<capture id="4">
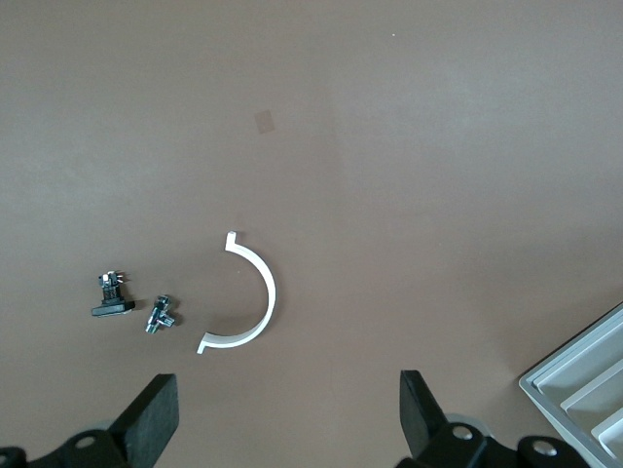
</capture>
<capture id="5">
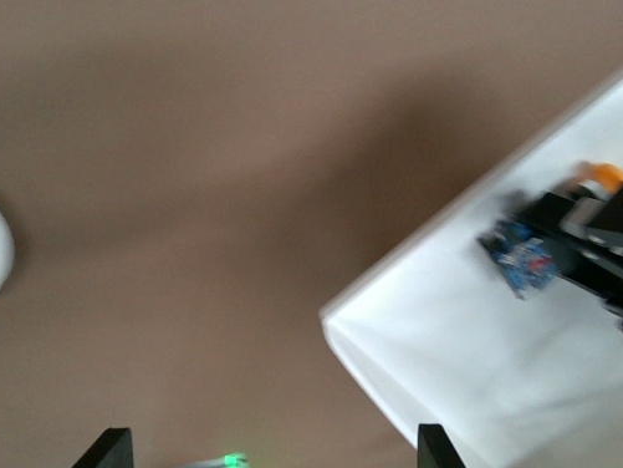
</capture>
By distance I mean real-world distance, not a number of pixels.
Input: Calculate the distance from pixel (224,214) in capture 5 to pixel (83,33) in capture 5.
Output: Measured in 3D, the distance from pixel (224,214) in capture 5 to pixel (83,33) in capture 5 is 191 millimetres.
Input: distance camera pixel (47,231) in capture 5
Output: The depth of pixel (47,231) in capture 5 is 451 millimetres.
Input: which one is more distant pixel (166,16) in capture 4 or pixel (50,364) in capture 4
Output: Between pixel (166,16) in capture 4 and pixel (50,364) in capture 4, the object deeper in the scene is pixel (50,364) in capture 4.
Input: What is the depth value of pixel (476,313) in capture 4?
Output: The picture puts pixel (476,313) in capture 4 at a depth of 582 millimetres.
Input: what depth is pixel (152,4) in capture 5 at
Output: Pixel (152,4) in capture 5 appears at a camera distance of 378 millimetres.
